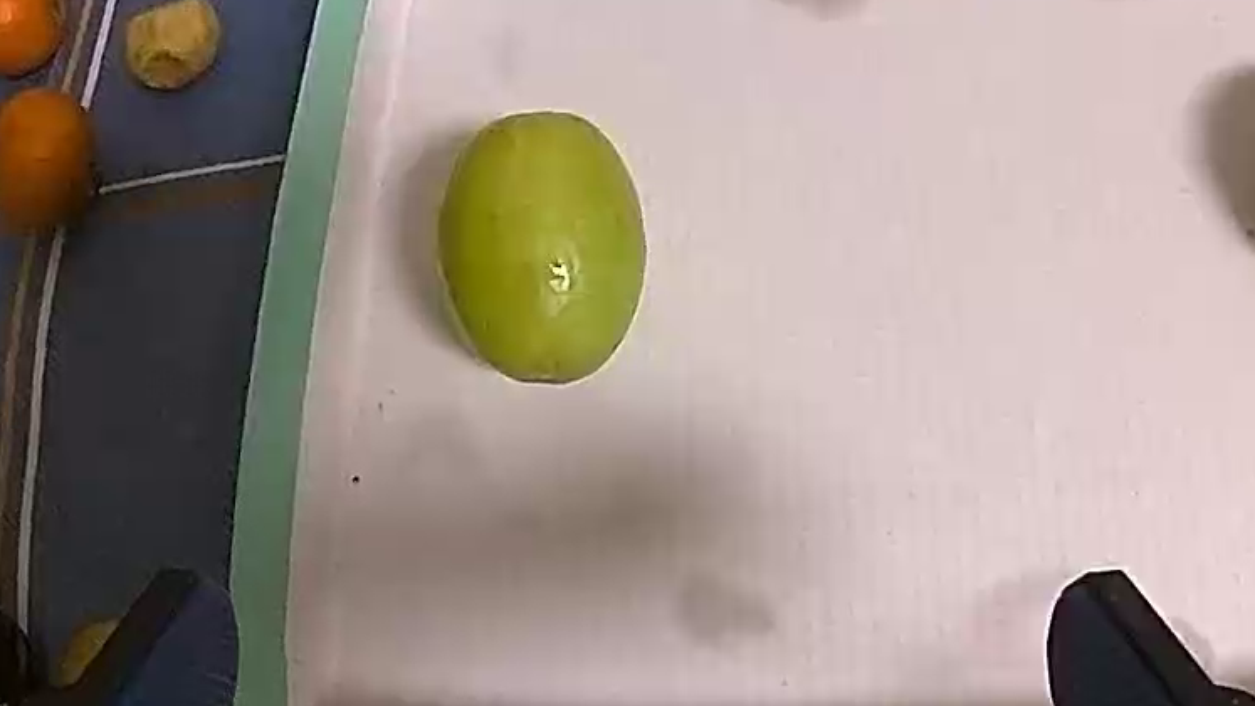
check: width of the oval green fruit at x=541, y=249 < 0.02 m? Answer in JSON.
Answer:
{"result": false}
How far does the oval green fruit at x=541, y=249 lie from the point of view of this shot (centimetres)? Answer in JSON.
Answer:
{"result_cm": 17.9}
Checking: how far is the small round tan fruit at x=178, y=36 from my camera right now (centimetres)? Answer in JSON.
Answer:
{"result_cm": 24.0}
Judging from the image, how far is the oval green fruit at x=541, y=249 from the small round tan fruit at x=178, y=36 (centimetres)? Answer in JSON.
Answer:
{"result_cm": 13.1}
